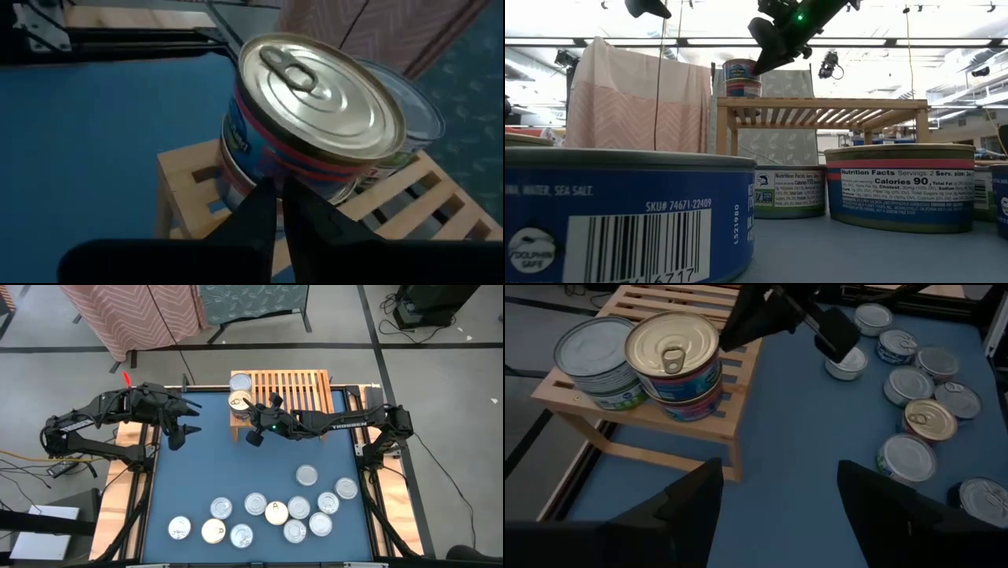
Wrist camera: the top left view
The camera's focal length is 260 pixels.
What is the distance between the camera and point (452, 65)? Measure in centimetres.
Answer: Roughly 134.9 centimetres.
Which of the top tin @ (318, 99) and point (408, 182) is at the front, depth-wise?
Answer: The nearer one is the top tin @ (318, 99).
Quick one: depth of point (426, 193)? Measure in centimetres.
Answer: Its depth is about 22.9 centimetres.
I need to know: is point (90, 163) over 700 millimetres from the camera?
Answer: Nope.
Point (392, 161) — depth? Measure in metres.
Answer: It's about 0.177 metres away.
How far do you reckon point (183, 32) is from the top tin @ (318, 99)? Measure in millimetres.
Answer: The distance is about 517 millimetres.
